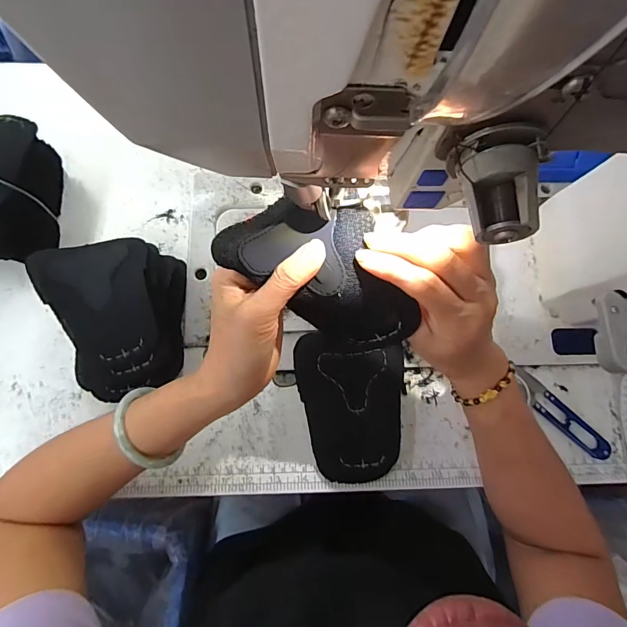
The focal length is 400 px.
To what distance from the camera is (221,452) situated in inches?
15.28

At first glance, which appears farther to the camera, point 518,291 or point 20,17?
point 518,291

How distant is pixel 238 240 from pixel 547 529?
0.332 m

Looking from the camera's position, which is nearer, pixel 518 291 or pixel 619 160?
pixel 619 160

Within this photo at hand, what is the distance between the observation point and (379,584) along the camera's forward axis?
38.5cm

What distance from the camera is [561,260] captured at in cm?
41.6

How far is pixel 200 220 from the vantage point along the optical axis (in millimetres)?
444

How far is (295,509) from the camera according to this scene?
0.533 metres

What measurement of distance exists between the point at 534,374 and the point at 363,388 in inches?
7.31

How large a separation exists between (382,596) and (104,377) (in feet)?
1.083

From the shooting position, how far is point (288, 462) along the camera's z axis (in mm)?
387

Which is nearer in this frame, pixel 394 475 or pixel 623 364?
pixel 623 364

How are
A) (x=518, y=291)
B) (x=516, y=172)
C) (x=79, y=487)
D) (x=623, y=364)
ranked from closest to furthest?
(x=516, y=172)
(x=79, y=487)
(x=623, y=364)
(x=518, y=291)

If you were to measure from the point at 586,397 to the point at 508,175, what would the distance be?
0.392 metres

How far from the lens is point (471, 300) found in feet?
0.787

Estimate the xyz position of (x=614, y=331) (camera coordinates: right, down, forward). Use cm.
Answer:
(25.3, 1.5, 33.8)

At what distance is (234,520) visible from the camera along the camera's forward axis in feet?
1.778

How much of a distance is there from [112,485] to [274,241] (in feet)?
0.725

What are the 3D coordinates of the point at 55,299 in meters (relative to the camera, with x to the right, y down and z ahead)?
(-0.235, -0.013, 0.368)

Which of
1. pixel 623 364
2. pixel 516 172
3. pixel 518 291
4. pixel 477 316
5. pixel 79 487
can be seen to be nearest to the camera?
pixel 516 172

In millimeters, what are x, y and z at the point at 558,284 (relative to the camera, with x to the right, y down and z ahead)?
(255, -30, 419)

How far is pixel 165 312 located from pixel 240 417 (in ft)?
0.410

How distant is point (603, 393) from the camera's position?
41.6 centimetres
